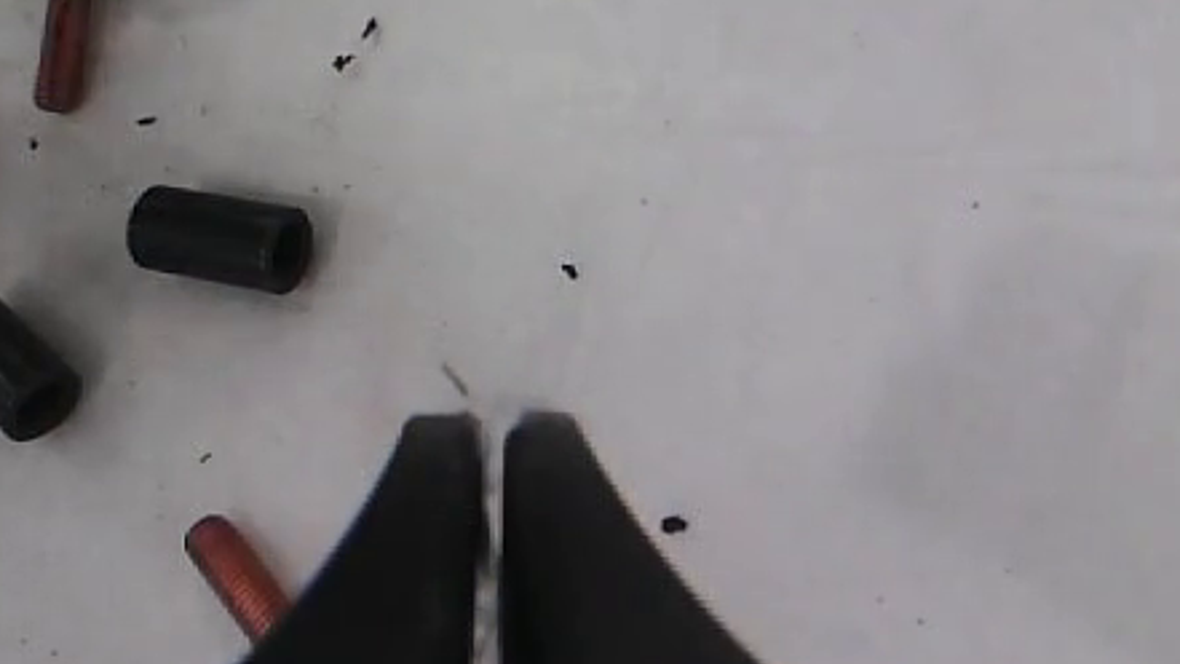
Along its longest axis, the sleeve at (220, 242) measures 4 cm.
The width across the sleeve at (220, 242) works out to 2 cm.
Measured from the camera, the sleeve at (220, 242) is 26 cm away.
